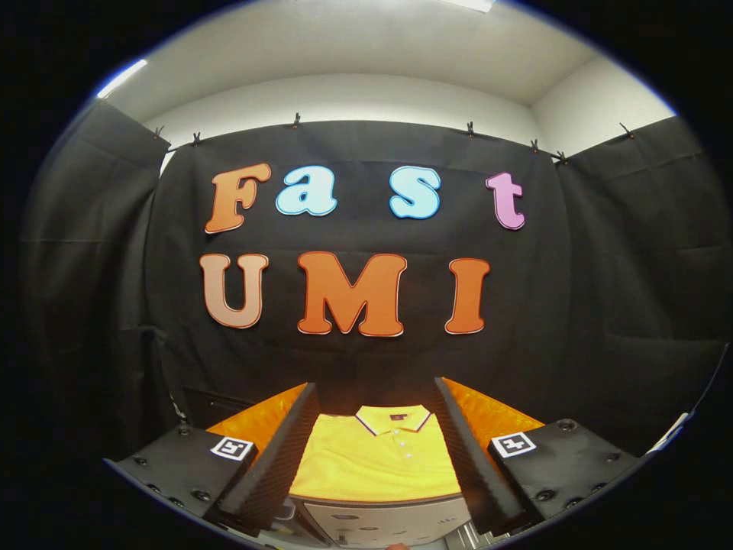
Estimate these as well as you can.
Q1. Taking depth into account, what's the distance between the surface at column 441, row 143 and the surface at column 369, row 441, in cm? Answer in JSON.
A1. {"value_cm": 122.6}

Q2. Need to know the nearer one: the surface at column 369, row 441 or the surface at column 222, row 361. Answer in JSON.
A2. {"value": "surface at column 369, row 441"}

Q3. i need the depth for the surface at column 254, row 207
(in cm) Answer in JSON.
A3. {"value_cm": 88.9}

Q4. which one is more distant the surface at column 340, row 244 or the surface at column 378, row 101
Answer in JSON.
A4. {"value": "surface at column 378, row 101"}

